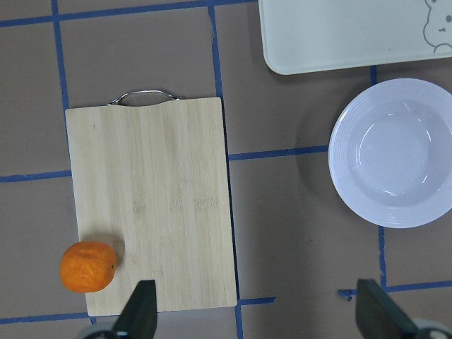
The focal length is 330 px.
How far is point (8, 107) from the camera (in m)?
0.514
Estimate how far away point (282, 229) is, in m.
0.527
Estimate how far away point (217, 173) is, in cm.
51.3
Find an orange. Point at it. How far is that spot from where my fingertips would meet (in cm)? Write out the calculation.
Where the fingertips would meet: at (253, 288), depth ≈ 16.0 cm
Orange: at (88, 265), depth ≈ 45.7 cm
Ahead = object depth − fingertip depth = 45.7 − 16.0 = 29.7 cm
Right of the fingertips ≈ -20.7 cm
Down from the fingertips ≈ 7.5 cm
Total distance = √(ahead² + right² + down²) = √(29.7² + (-20.7)² + 7.5²) = 37.0 cm
